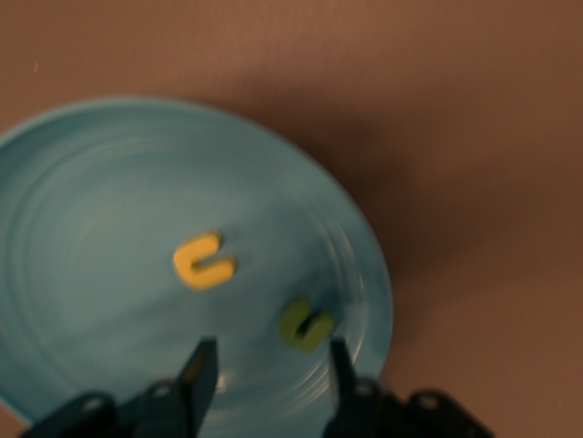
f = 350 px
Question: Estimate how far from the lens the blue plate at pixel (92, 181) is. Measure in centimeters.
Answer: 15.0

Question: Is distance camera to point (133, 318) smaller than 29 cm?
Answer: Yes.

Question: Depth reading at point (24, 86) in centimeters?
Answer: 14.2

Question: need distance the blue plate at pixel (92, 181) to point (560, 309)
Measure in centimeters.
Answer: 23.4

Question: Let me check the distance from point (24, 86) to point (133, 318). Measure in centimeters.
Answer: 11.2

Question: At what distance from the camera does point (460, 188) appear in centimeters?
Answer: 15.7

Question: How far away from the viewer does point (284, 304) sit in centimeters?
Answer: 17.3

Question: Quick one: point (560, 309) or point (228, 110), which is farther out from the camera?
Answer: point (560, 309)

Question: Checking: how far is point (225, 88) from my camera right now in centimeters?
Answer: 14.3

